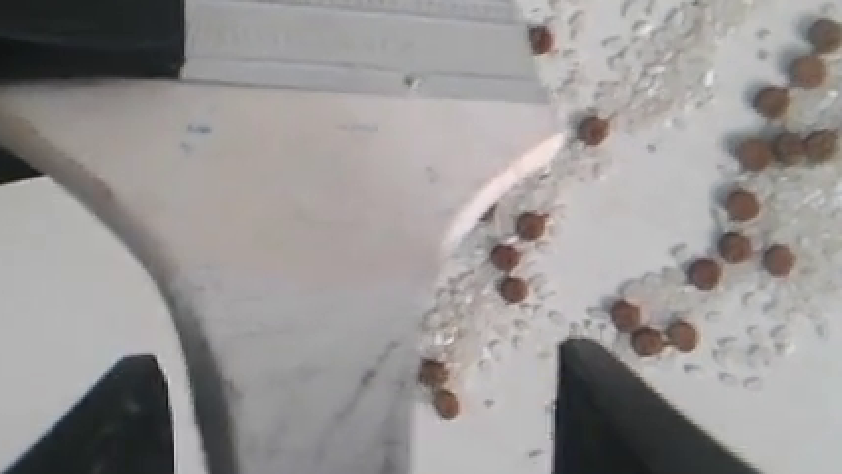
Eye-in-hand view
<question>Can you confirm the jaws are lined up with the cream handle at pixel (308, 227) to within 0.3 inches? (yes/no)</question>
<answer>No</answer>
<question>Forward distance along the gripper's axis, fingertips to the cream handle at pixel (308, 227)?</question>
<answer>0.015 meters</answer>
